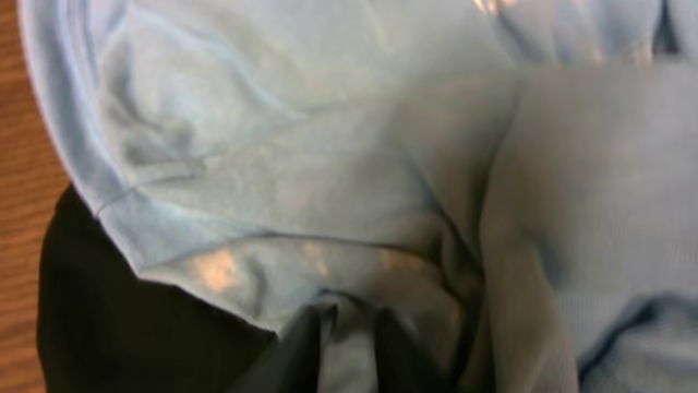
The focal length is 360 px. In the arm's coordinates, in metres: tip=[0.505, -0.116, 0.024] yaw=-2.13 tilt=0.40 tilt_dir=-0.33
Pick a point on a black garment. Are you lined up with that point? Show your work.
Black garment: at (132, 337)
Going straight down, the gripper lands at: (347, 315)
Offset right in the picture ≈ -0.077 m
Offset up in the picture ≈ -0.017 m
Picture right, in the arm's axes = (cos(yaw), sin(yaw)) = (cos(-2.13), sin(-2.13)) = (-0.531, -0.848)
Picture up, in the arm's axes = (-sin(yaw), cos(yaw)) = (0.848, -0.531)
Move = offset right * picture right + offset up * picture up = -0.077 * (-0.531, -0.848) + (-0.017) * (0.848, -0.531) = (0.026, 0.074) m
Goal = tip + move = (0.505, -0.116) + (0.026, 0.074) = (0.531, -0.042) m
Length of the move = sqrt(0.026^2 + 0.074^2) = 0.078 m
Lined up (within 0.02 m)? 0.078 >= 0.02, so no
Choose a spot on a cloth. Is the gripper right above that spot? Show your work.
Cloth: at (354, 154)
Going straight down, the gripper lands at: (347, 315)
Offset right in the picture ≈ 0.002 m
Offset up in the picture ≈ 0.046 m
Picture right, in the arm's axes = (cos(yaw), sin(yaw)) = (cos(-2.13), sin(-2.13)) = (-0.531, -0.848)
Picture up, in the arm's axes = (-sin(yaw), cos(yaw)) = (0.848, -0.531)
Move = offset right * picture right + offset up * picture up = 0.002 * (-0.531, -0.848) + 0.046 * (0.848, -0.531) = (0.038, -0.026) m
Goal = tip + move = (0.505, -0.116) + (0.038, -0.026) = (0.543, -0.142) m
Length of the move = sqrt(0.038^2 + (-0.026)^2) = 0.046 m
Lined up (within 0.02 m)? 0.046 >= 0.02, so no
